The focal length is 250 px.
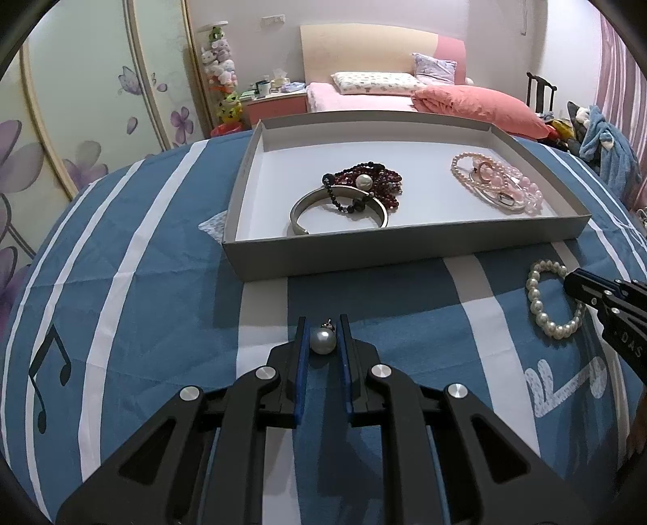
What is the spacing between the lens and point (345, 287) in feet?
0.480

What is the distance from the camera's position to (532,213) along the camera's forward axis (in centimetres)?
18.2

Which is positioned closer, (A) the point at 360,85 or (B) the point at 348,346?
(B) the point at 348,346

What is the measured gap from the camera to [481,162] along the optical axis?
0.676 feet

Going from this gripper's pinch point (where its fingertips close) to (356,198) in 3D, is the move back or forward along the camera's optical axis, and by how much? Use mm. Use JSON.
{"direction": "forward", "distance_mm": 52}

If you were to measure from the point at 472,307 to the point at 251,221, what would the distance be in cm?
16.7

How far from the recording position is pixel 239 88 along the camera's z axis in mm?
1671

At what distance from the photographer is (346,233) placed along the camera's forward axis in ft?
0.406

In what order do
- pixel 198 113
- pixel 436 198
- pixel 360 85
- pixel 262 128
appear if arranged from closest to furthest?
1. pixel 436 198
2. pixel 262 128
3. pixel 360 85
4. pixel 198 113

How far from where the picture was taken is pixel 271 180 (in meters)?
0.224

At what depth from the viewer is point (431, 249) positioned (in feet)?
0.468

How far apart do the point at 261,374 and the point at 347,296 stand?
0.078m

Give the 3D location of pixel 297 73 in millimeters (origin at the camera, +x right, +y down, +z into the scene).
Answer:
(-213, -1583, 1648)

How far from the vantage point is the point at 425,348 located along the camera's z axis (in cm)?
11.9

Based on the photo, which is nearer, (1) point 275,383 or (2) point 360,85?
(1) point 275,383

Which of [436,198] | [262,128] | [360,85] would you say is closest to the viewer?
[436,198]

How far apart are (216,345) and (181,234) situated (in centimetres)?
11.1

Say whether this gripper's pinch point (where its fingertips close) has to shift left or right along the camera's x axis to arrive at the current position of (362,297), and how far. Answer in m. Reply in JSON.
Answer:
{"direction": "right", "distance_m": 0.023}

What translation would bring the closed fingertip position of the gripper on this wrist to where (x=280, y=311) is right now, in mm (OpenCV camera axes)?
(-24, -7, 8)

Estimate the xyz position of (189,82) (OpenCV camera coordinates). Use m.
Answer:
(-1.037, -1.402, 1.351)

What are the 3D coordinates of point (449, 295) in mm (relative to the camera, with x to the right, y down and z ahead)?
(77, 20, 138)

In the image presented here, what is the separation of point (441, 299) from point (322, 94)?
176.1 centimetres

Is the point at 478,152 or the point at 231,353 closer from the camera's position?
the point at 231,353

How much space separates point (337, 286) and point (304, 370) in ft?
0.221

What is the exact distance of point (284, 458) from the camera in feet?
0.288

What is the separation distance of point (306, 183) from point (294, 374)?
0.177m

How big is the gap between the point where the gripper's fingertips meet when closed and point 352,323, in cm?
1.6
